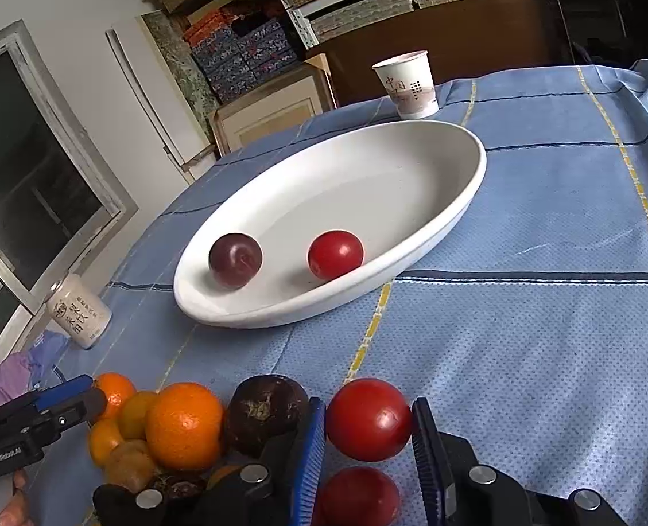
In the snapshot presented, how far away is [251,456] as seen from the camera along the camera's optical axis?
0.14 m

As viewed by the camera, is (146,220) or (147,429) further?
(146,220)

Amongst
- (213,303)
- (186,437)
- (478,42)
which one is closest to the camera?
(186,437)

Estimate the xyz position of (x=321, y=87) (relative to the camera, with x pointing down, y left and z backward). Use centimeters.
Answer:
(-67.8, 2.7, -124.3)

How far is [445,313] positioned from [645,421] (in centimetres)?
11.0

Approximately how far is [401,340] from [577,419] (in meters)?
0.09

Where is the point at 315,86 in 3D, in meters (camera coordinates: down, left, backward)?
(-0.685, 0.049, -1.251)

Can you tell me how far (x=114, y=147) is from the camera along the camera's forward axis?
1.26 m

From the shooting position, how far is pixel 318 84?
124.3 centimetres

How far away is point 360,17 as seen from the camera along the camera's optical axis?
3.593 feet

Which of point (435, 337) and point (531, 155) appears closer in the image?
point (435, 337)

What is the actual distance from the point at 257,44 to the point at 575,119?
147.6 cm

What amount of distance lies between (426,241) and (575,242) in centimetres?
9.0

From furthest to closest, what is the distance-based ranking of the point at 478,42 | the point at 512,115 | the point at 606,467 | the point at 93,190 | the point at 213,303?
1. the point at 93,190
2. the point at 478,42
3. the point at 512,115
4. the point at 213,303
5. the point at 606,467

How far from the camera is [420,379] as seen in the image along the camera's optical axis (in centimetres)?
14.7

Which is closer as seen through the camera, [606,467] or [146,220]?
[606,467]

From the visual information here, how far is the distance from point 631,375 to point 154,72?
183.0cm

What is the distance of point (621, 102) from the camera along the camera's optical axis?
258 millimetres

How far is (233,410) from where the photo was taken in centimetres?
15.4

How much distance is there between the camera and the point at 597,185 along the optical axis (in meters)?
0.19

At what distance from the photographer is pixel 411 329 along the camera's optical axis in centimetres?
17.2

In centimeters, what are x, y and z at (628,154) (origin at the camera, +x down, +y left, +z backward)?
(-10.1, -23.5, -19.5)

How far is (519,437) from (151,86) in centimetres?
177.0
